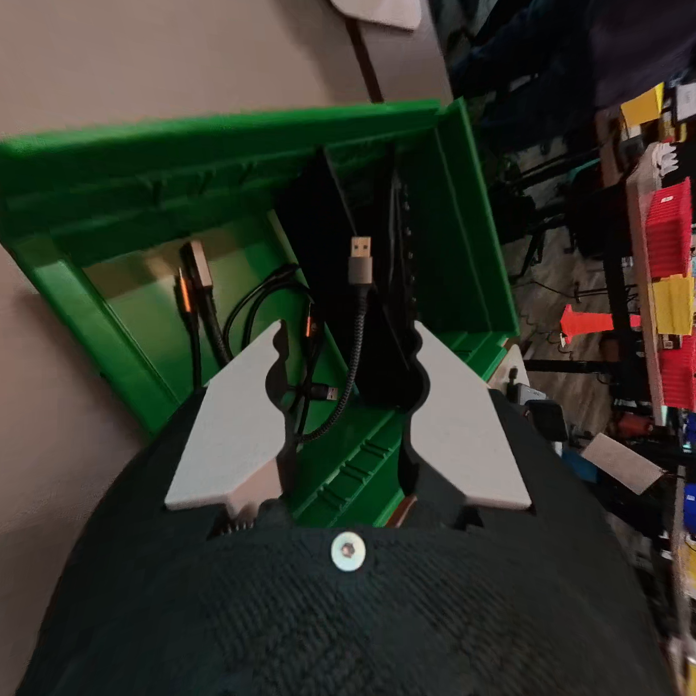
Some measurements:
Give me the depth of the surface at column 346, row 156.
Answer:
Around 0.21 metres
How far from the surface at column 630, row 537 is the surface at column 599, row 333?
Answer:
Around 3.42 metres
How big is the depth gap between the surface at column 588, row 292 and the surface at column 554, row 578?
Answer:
Around 3.09 metres
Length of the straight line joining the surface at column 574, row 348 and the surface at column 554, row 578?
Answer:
Around 3.87 metres
